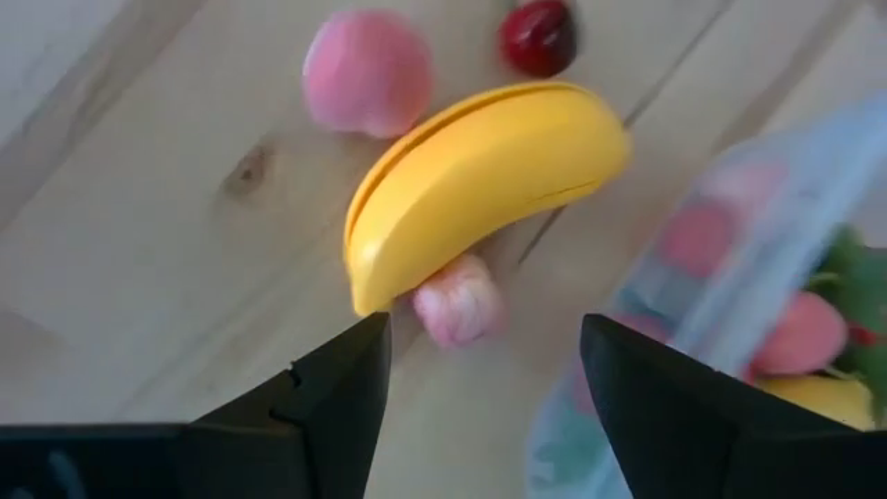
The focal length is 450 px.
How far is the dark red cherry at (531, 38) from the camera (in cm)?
13.0
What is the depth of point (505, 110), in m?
0.117
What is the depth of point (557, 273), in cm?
15.9
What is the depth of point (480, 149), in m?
0.115
